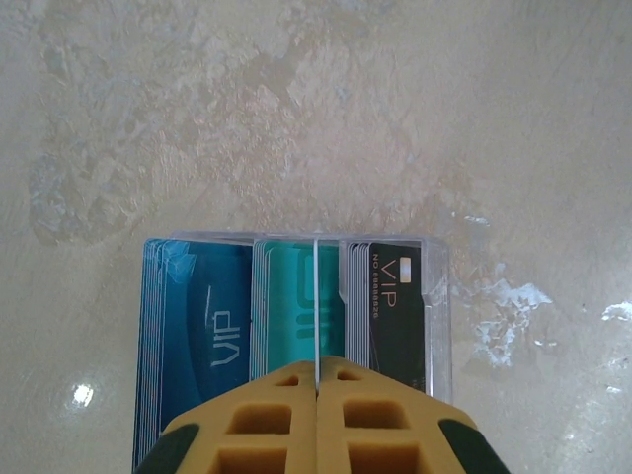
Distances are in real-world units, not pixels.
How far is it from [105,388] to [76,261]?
7.5cm

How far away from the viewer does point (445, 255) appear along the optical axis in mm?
195

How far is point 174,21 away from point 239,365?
20.6 centimetres

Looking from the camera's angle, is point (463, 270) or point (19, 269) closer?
point (463, 270)

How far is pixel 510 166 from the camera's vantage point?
19.6cm

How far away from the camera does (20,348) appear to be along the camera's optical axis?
0.22 meters

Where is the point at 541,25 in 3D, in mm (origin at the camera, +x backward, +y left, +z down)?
(-202, -122, -111)

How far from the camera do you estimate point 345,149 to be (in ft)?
0.69

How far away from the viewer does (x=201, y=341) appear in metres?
0.14

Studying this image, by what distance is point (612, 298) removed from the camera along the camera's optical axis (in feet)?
0.60

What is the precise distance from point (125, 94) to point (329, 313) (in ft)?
0.60

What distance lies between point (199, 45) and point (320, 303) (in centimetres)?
17.2

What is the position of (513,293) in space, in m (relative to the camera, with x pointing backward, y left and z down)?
(-0.190, -0.100, 0.029)

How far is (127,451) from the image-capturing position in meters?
0.21

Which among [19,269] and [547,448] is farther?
[19,269]

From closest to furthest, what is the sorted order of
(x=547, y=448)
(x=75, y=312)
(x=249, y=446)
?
(x=249, y=446) → (x=547, y=448) → (x=75, y=312)

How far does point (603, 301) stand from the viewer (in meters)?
0.18
